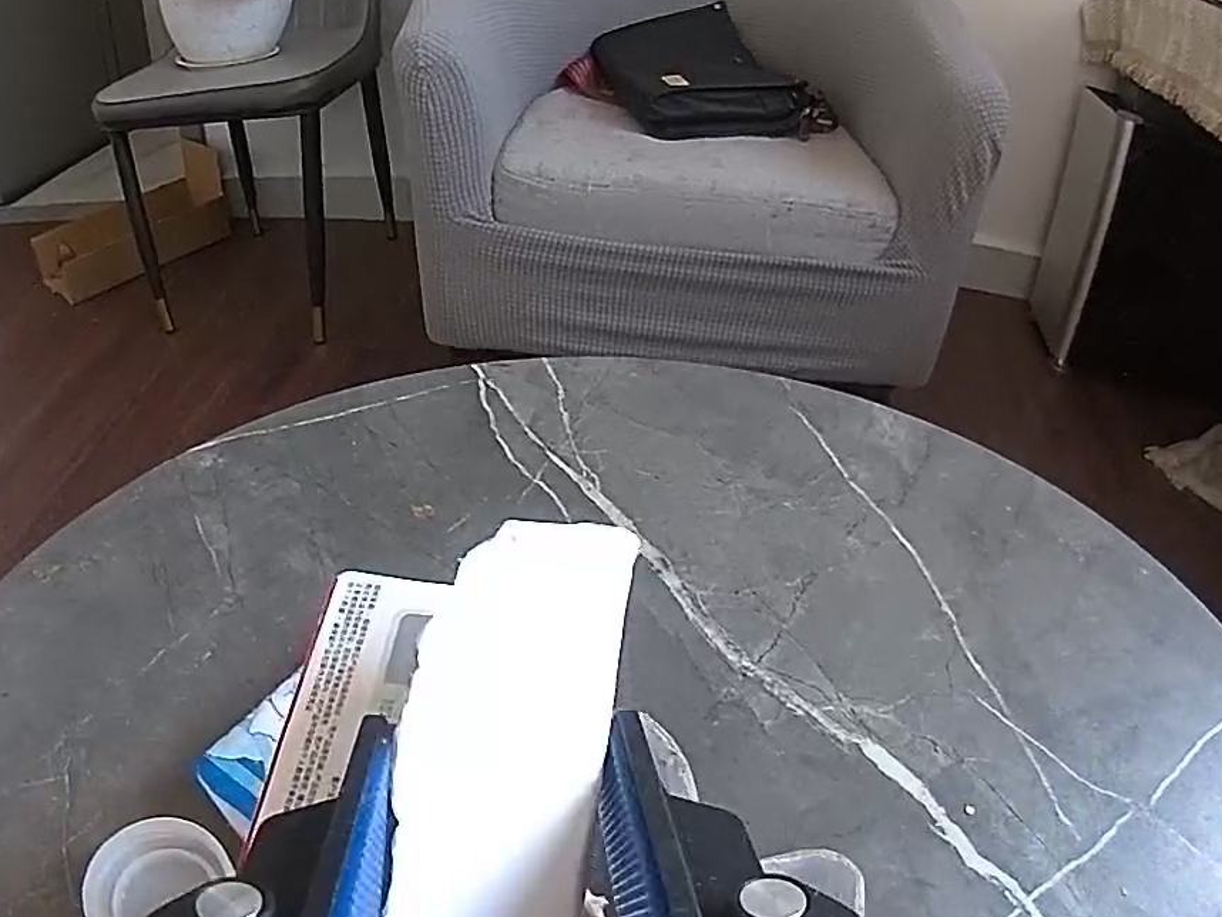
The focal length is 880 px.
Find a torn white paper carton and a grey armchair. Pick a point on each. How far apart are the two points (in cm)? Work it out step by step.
Torn white paper carton: at (503, 728), depth ≈ 10.9 cm
Grey armchair: at (559, 227), depth ≈ 97.6 cm
Offset across the image ≈ 36.0 cm
Depth offset = 97.6 − 10.9 = 86.7 cm
Straight-line distance = √(offset across the image² + depth offset²) = √(36.0² + 86.7²) = 93.9 cm
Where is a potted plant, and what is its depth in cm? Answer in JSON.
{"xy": [227, 2], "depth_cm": 112.3}
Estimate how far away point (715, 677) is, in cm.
24.5
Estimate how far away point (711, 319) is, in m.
1.02
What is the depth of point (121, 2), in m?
2.23
